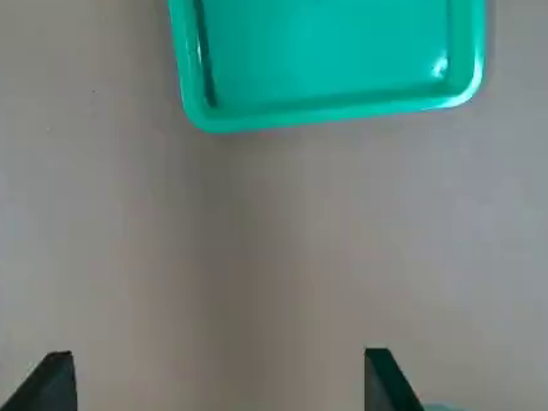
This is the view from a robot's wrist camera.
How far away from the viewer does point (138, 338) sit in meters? 0.635 meters
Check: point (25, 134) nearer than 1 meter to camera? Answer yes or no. Yes
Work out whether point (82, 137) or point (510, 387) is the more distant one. Point (510, 387)
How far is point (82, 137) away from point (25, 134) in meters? 0.066 meters
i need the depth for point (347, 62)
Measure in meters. 0.553 meters
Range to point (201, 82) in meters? 0.537 meters
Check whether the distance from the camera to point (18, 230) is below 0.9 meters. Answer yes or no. Yes
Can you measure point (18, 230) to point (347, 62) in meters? 0.442 meters
